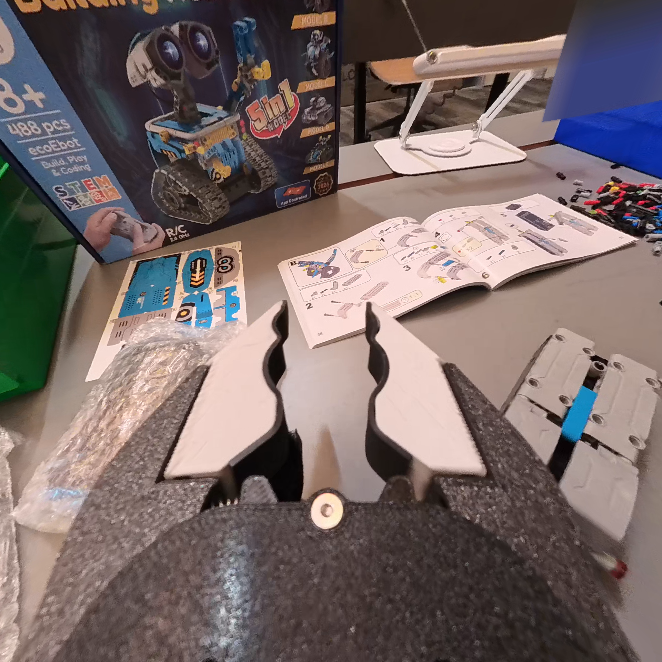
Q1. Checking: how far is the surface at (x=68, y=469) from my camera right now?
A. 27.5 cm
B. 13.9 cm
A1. B

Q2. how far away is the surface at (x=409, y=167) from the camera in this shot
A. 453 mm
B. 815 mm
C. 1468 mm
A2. A

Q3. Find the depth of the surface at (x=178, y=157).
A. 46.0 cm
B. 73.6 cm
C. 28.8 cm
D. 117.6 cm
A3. C

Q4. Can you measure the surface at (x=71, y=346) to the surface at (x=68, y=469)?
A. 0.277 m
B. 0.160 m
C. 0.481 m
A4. B

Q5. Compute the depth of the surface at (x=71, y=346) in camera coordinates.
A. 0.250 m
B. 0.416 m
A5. A

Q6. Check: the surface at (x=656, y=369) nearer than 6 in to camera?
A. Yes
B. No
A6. B

